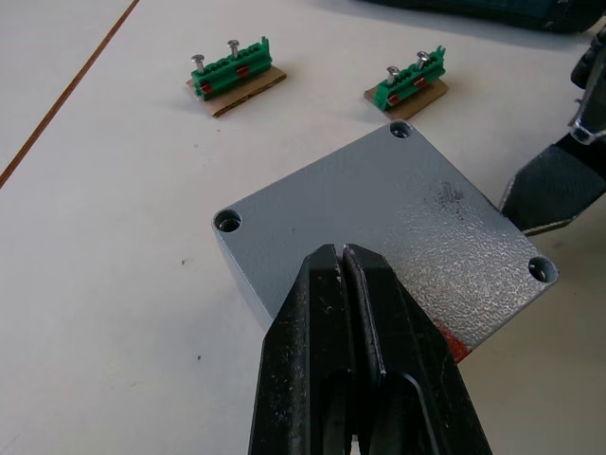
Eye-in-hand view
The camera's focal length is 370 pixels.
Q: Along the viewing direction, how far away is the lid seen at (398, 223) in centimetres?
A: 11.7
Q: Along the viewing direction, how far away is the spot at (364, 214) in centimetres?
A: 11.8
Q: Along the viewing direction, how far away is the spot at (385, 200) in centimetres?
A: 12.1
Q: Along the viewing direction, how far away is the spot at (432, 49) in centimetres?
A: 23.7
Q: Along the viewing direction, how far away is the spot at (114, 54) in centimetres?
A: 22.4
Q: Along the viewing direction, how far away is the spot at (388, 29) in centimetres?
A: 24.4
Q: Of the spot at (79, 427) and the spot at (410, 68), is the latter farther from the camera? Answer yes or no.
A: Yes
